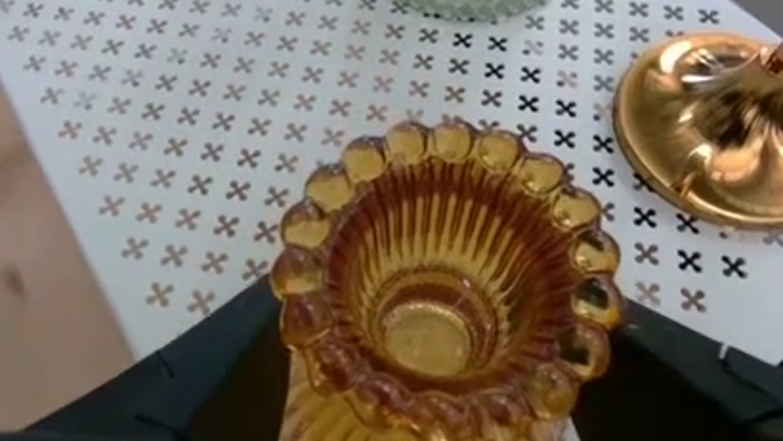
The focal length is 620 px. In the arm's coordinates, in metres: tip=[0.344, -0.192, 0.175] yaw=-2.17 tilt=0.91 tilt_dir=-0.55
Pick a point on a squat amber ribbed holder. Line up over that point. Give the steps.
Squat amber ribbed holder: pixel (436, 317)
Where the gripper would land: (435, 306)
Error right in the picture ≈ 0.000 m
Error up in the picture ≈ -0.004 m
Picture right, in the arm's axes = (cos(yaw), sin(yaw)) = (cos(-2.17), sin(-2.17)) = (-0.564, -0.826)
Picture up, in the arm's axes = (-sin(yaw), cos(yaw)) = (0.826, -0.564)
Move = error right × picture right + error up × picture up = 0.000 × (-0.564, -0.826) + (-0.004) × (0.826, -0.564) = (-0.003, 0.002) m
Goal = tip + move = (0.344, -0.192) + (-0.003, 0.002) = (0.341, -0.190) m
Length of the move = √((-0.003)² + 0.002²) = 0.004 m
Lined up before moving (within 0.02 m)? 0.004 < 0.02, so yes
